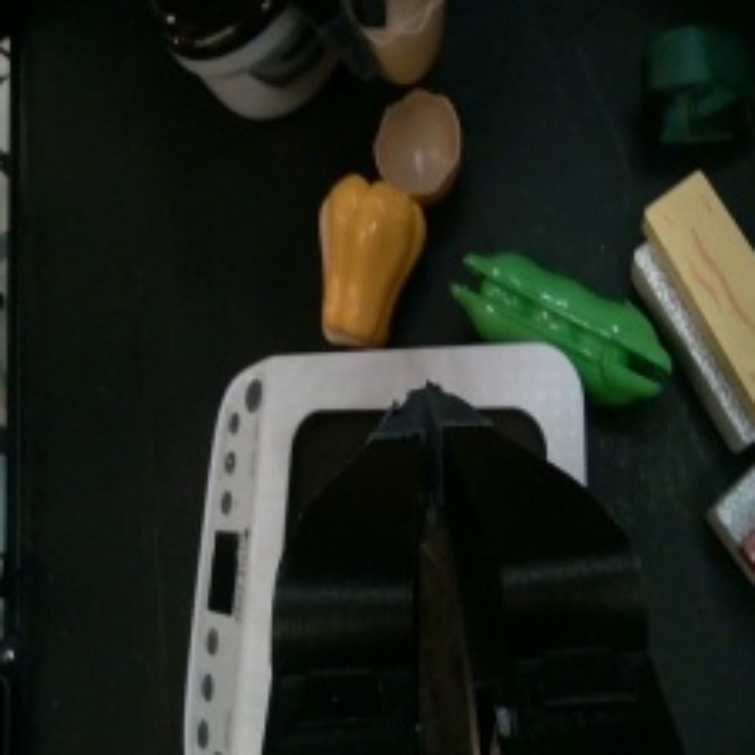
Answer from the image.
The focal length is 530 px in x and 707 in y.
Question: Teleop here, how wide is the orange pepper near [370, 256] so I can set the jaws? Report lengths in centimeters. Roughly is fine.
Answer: 5 cm.

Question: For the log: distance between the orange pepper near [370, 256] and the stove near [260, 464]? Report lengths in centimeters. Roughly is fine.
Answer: 9 cm.

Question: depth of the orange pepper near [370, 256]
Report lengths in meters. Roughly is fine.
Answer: 0.25 m.

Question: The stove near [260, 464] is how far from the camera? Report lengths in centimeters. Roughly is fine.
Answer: 26 cm.

